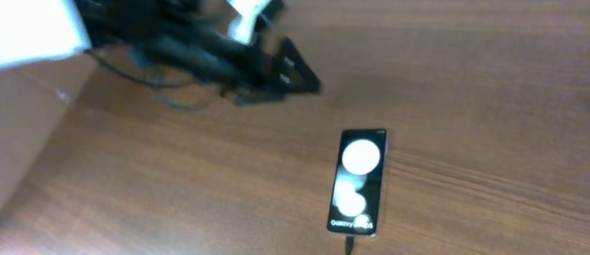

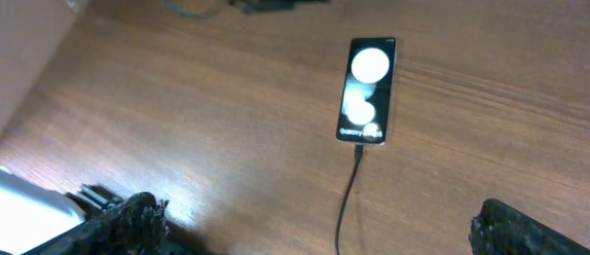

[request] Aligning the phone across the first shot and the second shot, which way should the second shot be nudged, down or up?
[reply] down
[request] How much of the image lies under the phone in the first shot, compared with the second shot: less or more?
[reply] less
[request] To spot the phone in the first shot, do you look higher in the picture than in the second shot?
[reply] no
